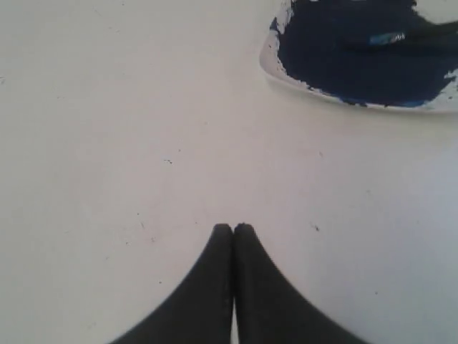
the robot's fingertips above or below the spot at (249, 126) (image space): below
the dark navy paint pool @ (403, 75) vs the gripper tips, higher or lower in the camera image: higher
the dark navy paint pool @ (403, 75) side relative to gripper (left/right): right
